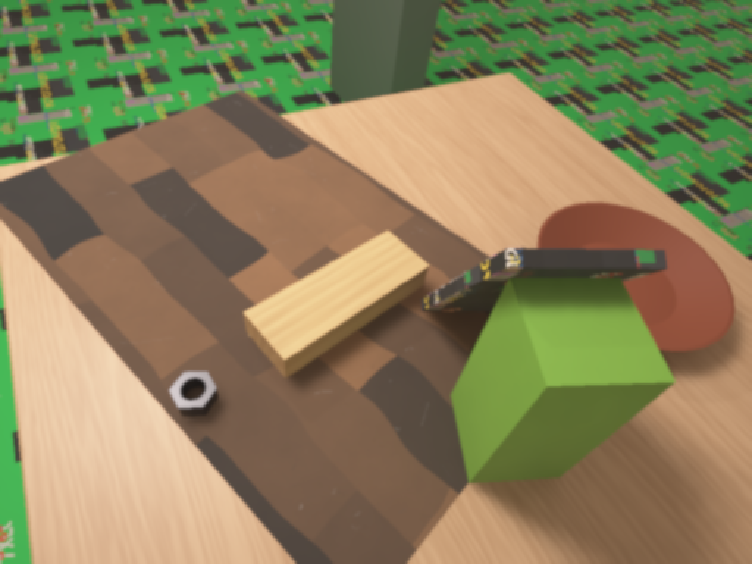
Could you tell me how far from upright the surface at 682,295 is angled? 67 degrees
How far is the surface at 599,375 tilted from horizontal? 0 degrees
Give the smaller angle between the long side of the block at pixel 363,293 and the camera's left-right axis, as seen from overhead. 42 degrees
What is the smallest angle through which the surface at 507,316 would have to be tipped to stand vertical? 0 degrees
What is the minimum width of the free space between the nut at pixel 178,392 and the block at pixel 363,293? 4 centimeters
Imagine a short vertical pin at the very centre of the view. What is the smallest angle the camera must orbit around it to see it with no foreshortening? 50 degrees
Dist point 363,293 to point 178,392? 15 centimeters
